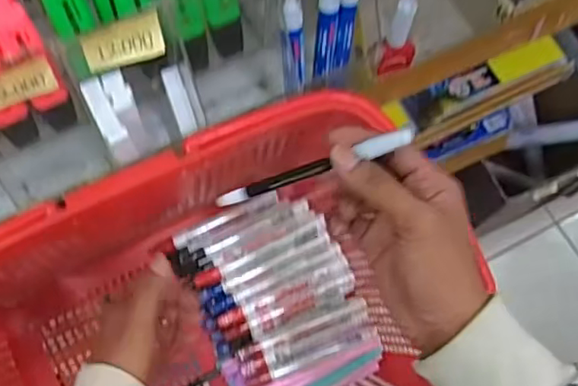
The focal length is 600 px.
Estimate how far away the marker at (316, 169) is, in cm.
39.0
